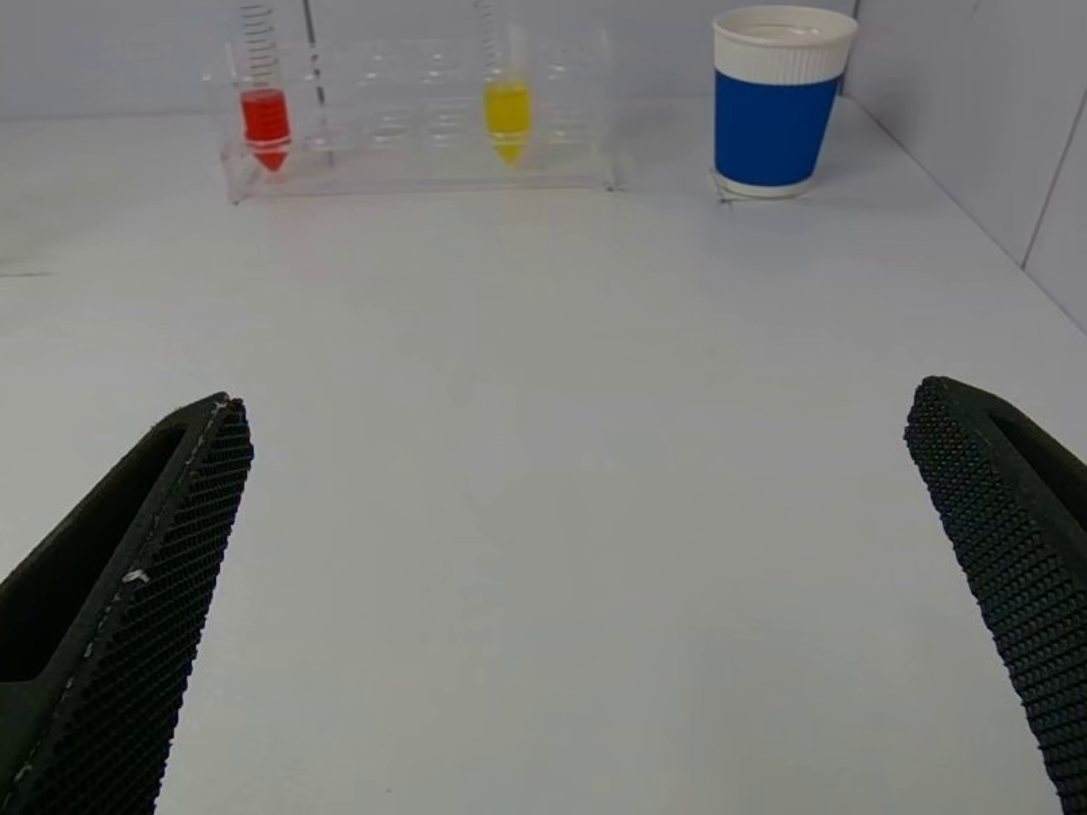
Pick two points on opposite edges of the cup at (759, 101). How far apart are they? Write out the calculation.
Physical span: about 6.2 cm
Edge pixels: (716, 101), (832, 101)
Span in the image = 832 - 716 = 116 px
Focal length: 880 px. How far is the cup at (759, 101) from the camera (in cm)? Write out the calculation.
Distance from the camera = focal length * physical span / span in the image = 880 * 6.2 / 116 = 47.0 cm
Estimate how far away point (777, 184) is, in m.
0.51
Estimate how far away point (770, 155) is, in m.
0.50
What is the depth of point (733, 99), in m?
0.49
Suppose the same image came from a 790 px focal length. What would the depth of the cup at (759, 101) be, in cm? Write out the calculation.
Distance from the camera = focal length * physical span / span in the image = 790 * 6.2 / 116 = 42.2 cm
